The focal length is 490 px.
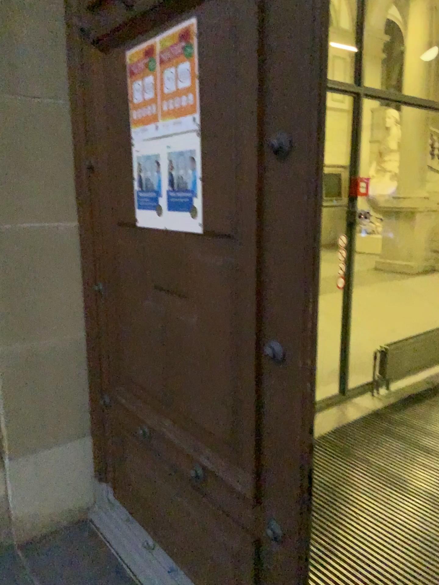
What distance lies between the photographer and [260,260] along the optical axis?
127cm

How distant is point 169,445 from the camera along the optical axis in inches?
71.1

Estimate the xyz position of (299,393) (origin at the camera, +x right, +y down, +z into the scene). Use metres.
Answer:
(0.20, 0.26, 1.19)

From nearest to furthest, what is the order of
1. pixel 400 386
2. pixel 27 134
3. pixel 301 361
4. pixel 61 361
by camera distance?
pixel 301 361 → pixel 27 134 → pixel 61 361 → pixel 400 386

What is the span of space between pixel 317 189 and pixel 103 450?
1770mm

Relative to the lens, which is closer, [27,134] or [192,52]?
[192,52]

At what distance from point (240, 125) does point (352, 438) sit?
256 cm

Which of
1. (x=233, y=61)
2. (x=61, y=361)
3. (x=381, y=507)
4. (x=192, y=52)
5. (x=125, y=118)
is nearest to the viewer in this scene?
(x=233, y=61)

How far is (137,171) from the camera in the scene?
5.75 ft

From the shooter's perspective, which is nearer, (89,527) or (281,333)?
(281,333)

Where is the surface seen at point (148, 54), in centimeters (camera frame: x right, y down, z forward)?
(-23, -76, 159)

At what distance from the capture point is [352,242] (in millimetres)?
3668

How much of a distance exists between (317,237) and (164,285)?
0.72 meters

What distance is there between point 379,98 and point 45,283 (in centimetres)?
282

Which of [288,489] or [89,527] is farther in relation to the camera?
[89,527]

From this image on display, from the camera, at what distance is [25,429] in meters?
2.17

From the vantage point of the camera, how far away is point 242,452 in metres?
1.46

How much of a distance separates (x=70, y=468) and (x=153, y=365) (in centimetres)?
89

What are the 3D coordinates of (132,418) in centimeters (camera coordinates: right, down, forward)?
(-36, 55, 204)

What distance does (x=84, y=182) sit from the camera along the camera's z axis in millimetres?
2113

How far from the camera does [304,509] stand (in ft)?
4.16

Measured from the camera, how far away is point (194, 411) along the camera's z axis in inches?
65.0

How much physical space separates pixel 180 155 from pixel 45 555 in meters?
1.84
